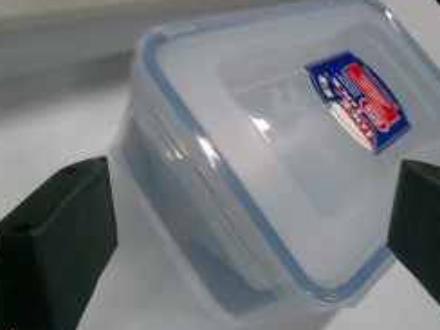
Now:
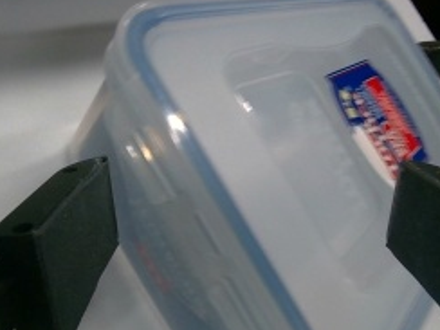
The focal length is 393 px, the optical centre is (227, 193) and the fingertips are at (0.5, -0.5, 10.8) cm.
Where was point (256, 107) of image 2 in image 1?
[247, 97]
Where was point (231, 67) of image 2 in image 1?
[226, 70]
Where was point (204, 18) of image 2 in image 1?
[200, 34]
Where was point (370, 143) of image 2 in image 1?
[347, 115]
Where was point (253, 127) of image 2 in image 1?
[243, 112]
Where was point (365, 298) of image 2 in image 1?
[342, 230]
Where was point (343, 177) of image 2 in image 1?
[317, 142]
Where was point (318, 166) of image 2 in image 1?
[296, 134]
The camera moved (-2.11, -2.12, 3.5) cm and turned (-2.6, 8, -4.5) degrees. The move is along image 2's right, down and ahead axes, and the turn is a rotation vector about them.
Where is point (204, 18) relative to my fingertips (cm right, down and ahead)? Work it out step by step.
In image 1: (200, 34)
Lens distortion: small
Without the rotation = (200, 34) rotated by (2.6, -8, 4.5) degrees = (157, 6)
Disparity in x = 157 - 204 = -47 px
Pixels from centre = 157 - 227 = -70 px
Depth = (focal length * move right - pixels from centre * move ahead) / disparity = (393 * (-2.11) - (-70) * 3.5) / (-47) = (-829.23 - (-245)) / (-47) = -584.23 / (-47) = 12.4 cm
Right of the camera = (x - centre x) * depth / focal length = (204 - 227) * 12.4 / 393 = -0.7 cm
Down from the camera = (y - centre y) * depth / focal length = (18 - 193) * 12.4 / 393 = -5.5 cm
Offset = (right, down, depth) - fingertips = (-0.7, -5.5, 12.4) - (0.5, -0.5, 10.8) = (-1.2, -5.0, 1.6) cm
If I closed now, would that point be between the fingertips? no
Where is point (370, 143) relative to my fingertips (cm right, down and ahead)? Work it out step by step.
In image 1: (347, 115)
Lens distortion: small
Without the rotation = (347, 115) rotated by (2.6, -8, 4.5) degrees = (296, 107)
Disparity in x = 296 - 370 = -74 px
Pixels from centre = 296 - 227 = 69 px
Depth = (focal length * move right - pixels from centre * move ahead) / disparity = (393 * (-2.11) - 69 * 3.5) / (-74) = (-829.23 - 241.5) / (-74) = -1070.73 / (-74) = 14.5 cm
Right of the camera = (x - centre x) * depth / focal length = (370 - 227) * 14.5 / 393 = 5.3 cm
Down from the camera = (y - centre y) * depth / focal length = (143 - 193) * 14.5 / 393 = -1.8 cm
Offset = (right, down, depth) - fingertips = (5.3, -1.8, 14.5) - (0.5, -0.5, 10.8) = (4.8, -1.3, 3.7) cm
If I closed now, would that point be between the fingertips? no
